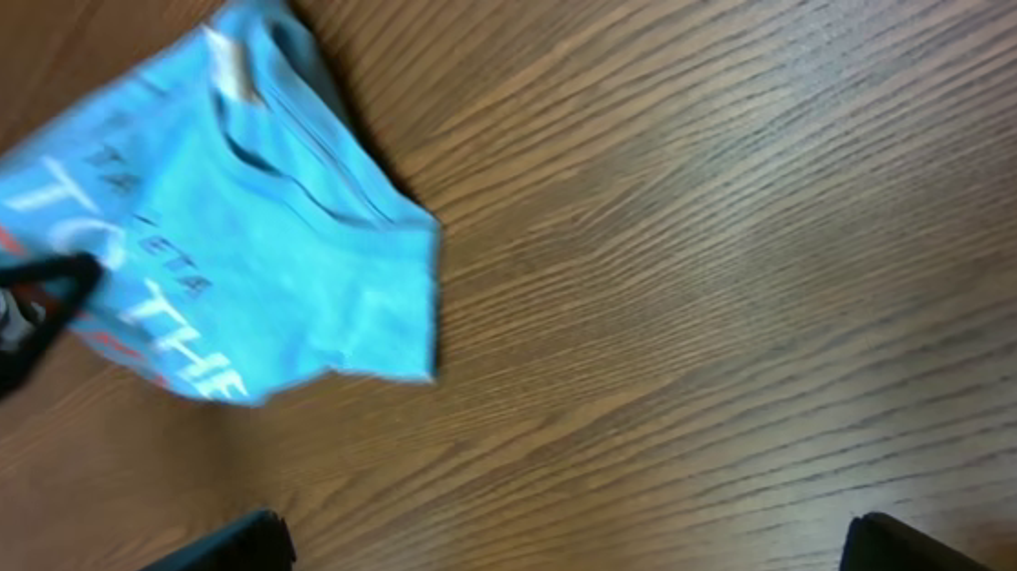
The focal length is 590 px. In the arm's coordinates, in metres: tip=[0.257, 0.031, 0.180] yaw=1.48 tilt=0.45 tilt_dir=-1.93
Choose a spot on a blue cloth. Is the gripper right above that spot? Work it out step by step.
Blue cloth: at (203, 179)
Where the gripper would land: (751, 285)
Error right in the picture: about -0.287 m
Error up in the picture: about 0.038 m
Picture right, in the arm's axes = (cos(yaw), sin(yaw)) = (cos(1.48), sin(1.48)) = (0.091, 0.996)
Picture up, in the arm's axes = (-sin(yaw), cos(yaw)) = (-0.996, 0.091)
Move = error right * picture right + error up * picture up = -0.287 * (0.091, 0.996) + 0.038 * (-0.996, 0.091) = (-0.064, -0.282) m
New position = tip + move = (0.257, 0.031) + (-0.064, -0.282) = (0.193, -0.251) m
Length of the move = sqrt((-0.064)^2 + (-0.282)^2) = 0.289 m
Lined up (within 0.02 m)? 0.289 >= 0.02, so no
